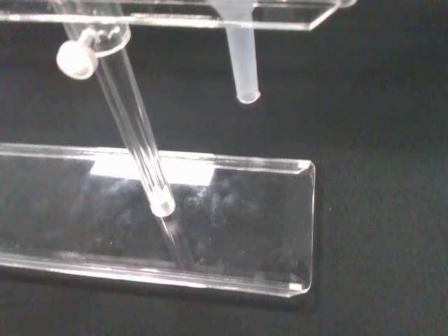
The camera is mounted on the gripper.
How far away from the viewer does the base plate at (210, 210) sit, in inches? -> 11.3 in
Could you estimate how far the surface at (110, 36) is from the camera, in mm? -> 171 mm
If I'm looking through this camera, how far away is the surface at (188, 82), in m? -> 0.377 m
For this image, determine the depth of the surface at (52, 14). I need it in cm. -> 13.5 cm
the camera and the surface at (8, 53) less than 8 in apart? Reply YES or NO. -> NO
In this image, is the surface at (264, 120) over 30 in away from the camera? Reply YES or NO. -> NO
